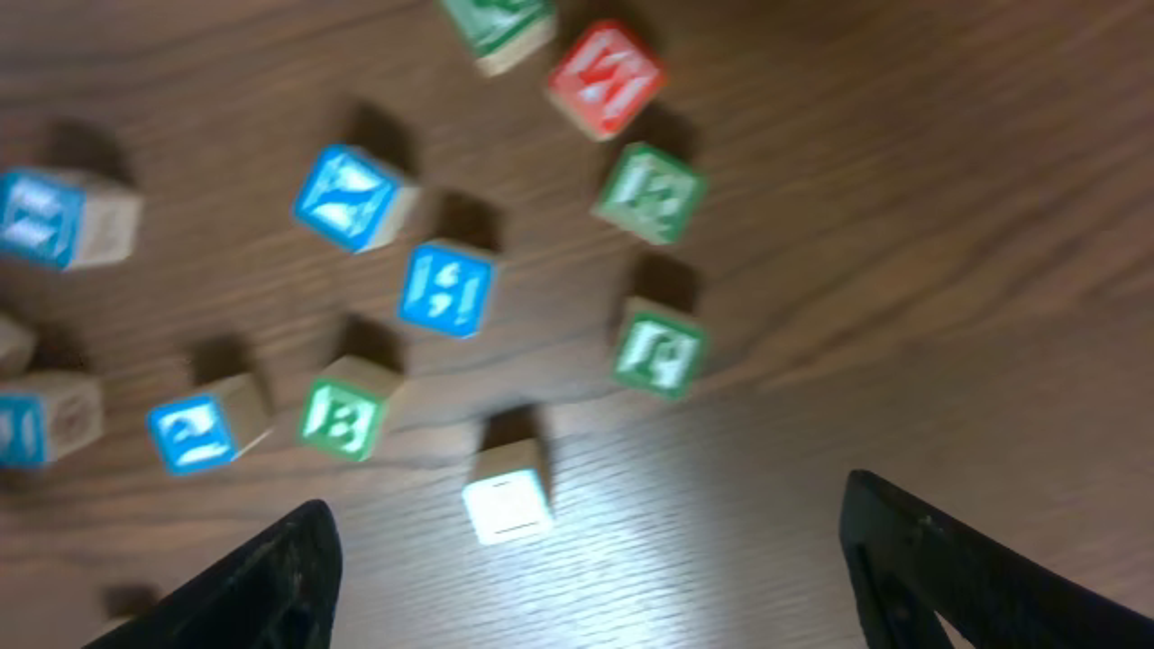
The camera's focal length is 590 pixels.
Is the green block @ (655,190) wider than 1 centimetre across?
yes
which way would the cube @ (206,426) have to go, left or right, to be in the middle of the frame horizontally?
right
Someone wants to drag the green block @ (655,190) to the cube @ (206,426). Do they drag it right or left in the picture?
left
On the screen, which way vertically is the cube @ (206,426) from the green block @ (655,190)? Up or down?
down
